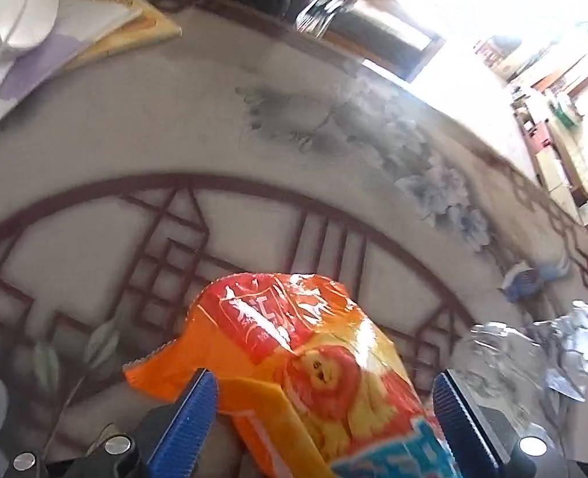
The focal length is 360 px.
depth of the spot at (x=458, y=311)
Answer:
22.8 cm
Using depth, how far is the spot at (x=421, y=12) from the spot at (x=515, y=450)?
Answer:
181.8 cm
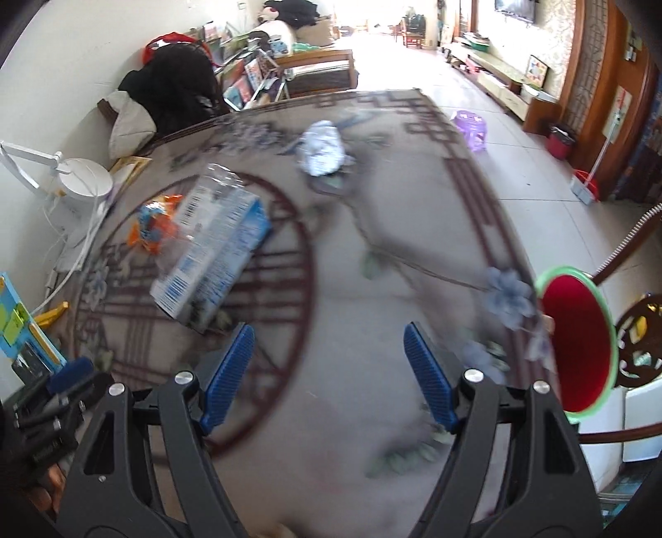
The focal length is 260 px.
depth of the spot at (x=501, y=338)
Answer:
18.7 cm
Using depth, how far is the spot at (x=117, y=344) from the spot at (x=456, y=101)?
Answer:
272.2 cm
